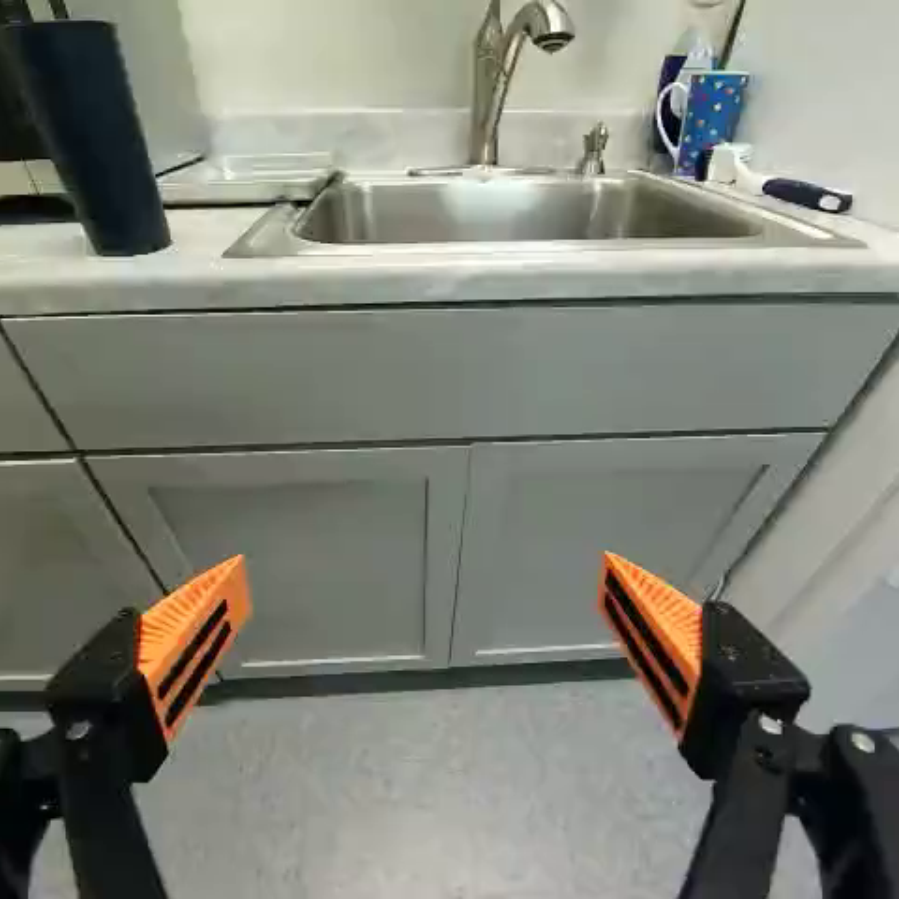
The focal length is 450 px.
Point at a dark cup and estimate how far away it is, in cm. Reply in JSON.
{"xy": [72, 73], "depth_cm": 33.1}
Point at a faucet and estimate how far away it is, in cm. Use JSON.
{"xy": [497, 57], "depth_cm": 67.8}
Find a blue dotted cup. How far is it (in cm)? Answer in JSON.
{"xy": [716, 92], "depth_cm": 67.9}
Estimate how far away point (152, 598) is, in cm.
66.8
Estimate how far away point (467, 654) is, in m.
0.832
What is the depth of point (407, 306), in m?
0.428
